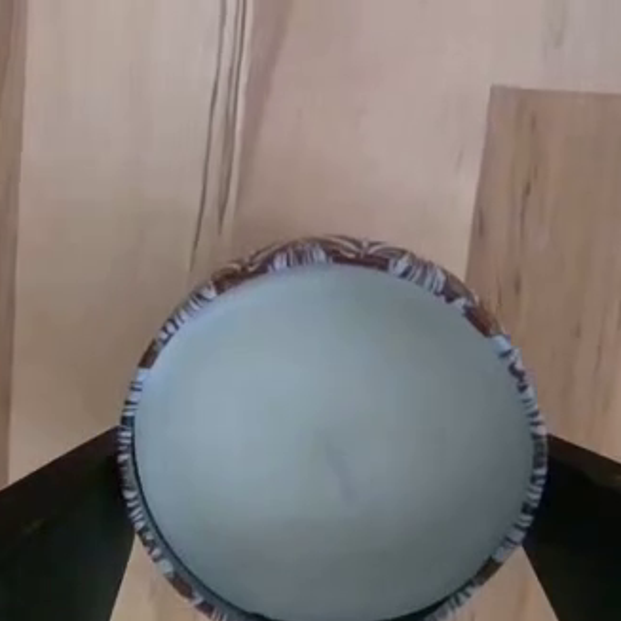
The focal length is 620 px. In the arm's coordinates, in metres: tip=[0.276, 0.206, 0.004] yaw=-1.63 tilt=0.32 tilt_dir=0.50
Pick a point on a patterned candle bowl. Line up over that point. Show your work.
Patterned candle bowl: at (333, 454)
Going straight down, the gripper lands at: (335, 448)
Offset right in the image ≈ 0.001 m
Offset up in the image ≈ 0.003 m
Image right, in the arm's axes = (cos(yaw), sin(yaw)) = (cos(-1.63), sin(-1.63)) = (-0.059, -0.998)
Image up, in the arm's axes = (-sin(yaw), cos(yaw)) = (0.998, -0.059)
Move = offset right × image right + offset up × image up = 0.001 × (-0.059, -0.998) + 0.003 × (0.998, -0.059) = (0.003, -0.001) m
Target = tip + move = (0.276, 0.206) + (0.003, -0.001) = (0.279, 0.205) m
Length of the move = √(0.003² + (-0.001)²) = 0.003 m
Lined up before the move (within 0.02 m)? 0.003 < 0.02, so yes
